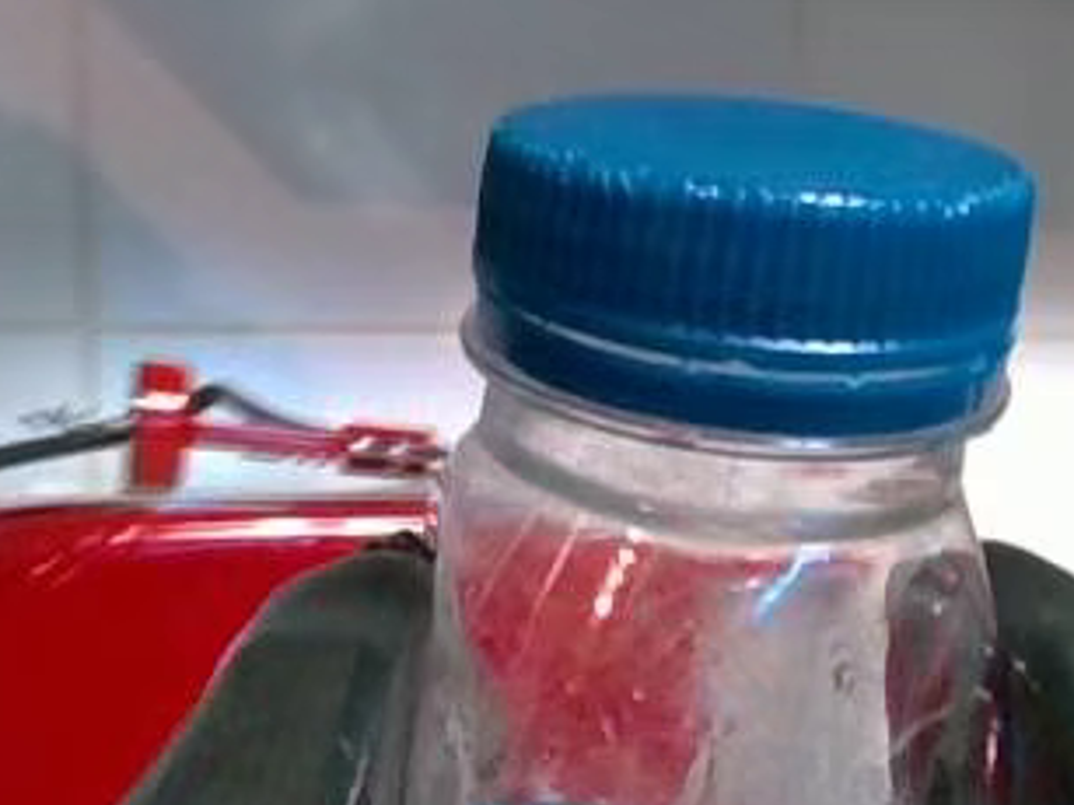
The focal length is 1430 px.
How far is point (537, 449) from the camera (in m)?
0.077
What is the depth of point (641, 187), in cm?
6.6
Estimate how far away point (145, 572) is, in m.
0.285
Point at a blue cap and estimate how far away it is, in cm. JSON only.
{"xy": [757, 257], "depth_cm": 6.5}
